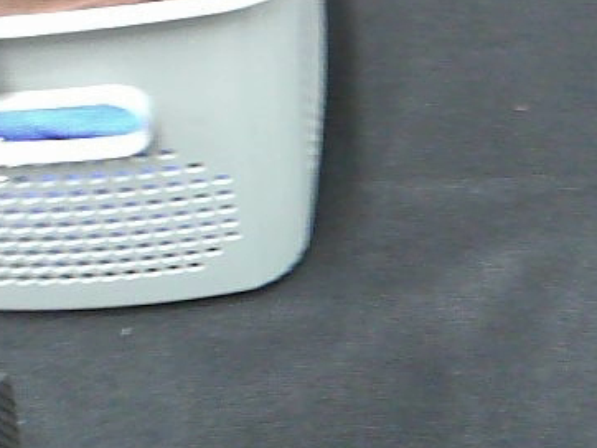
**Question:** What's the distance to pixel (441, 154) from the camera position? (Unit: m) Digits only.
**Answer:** 0.500

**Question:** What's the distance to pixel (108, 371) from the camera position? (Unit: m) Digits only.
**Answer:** 0.414

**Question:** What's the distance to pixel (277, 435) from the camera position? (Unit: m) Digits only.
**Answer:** 0.386

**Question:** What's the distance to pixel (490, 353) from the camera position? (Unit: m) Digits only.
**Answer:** 0.408

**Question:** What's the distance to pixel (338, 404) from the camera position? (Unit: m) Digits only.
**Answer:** 0.395

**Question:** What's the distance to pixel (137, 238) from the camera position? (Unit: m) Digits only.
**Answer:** 0.384

